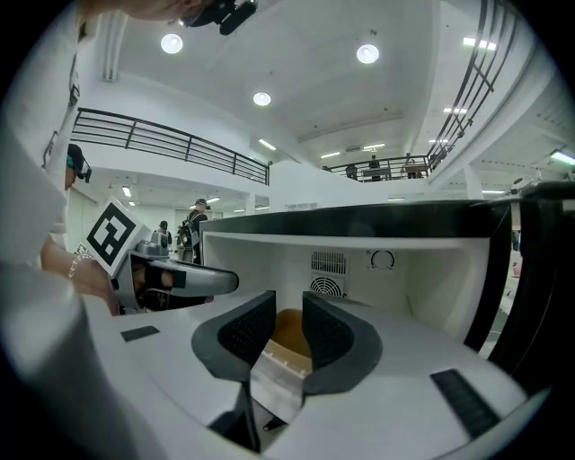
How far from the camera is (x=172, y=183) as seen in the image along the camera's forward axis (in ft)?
9.664

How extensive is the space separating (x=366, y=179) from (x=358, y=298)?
17.827ft

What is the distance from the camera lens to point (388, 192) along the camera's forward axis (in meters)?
3.215

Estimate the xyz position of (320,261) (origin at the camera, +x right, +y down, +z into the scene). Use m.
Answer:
(0.080, 0.090, 0.325)

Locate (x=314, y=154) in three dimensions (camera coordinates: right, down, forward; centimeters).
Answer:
(139.1, -369.7, 653.3)

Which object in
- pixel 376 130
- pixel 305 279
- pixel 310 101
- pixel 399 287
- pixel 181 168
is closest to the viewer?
pixel 399 287

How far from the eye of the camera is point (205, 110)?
304.4 centimetres

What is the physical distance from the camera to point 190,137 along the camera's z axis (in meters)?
2.824

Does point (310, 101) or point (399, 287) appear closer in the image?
point (399, 287)

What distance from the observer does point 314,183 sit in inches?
156.52

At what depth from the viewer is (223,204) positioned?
5.190m

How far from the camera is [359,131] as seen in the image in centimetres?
479.7

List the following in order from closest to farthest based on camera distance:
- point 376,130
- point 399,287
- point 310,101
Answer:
point 399,287
point 310,101
point 376,130

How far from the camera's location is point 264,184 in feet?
16.681

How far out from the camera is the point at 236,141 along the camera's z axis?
4.137 m

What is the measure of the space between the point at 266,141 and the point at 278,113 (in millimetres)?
1188

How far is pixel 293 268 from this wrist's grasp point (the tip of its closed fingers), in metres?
0.278

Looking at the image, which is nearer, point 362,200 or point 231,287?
point 231,287

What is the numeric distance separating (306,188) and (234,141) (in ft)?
9.797

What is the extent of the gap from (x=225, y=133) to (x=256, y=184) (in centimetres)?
207.2

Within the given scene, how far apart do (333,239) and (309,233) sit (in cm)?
2.1

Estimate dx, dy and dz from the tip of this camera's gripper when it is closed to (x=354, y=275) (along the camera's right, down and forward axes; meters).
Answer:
(0.153, 0.057, 0.166)

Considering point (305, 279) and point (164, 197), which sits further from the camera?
point (164, 197)

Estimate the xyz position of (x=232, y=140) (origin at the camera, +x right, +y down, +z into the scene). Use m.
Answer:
(-1.906, -2.906, 3.987)

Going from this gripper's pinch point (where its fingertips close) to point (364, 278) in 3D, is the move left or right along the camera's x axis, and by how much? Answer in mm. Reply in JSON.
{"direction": "right", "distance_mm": 171}

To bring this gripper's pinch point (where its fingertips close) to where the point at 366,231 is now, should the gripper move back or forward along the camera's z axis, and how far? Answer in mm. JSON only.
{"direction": "back", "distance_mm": 24}

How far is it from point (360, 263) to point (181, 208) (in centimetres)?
628.9
